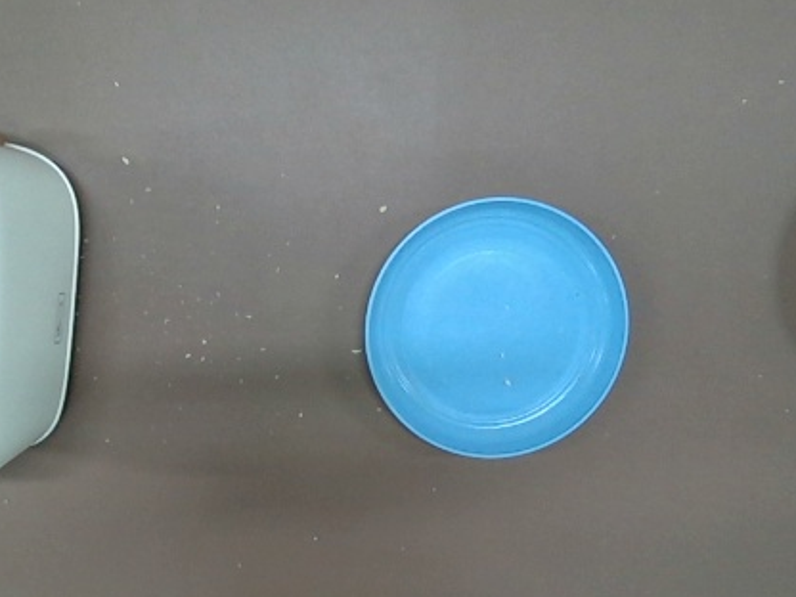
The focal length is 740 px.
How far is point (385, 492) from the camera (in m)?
0.612
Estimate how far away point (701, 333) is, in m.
0.583
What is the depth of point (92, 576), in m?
0.629
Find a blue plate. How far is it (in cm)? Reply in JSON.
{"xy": [496, 326], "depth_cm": 57.6}
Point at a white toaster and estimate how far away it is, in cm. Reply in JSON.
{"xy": [4, 307], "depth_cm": 44.7}
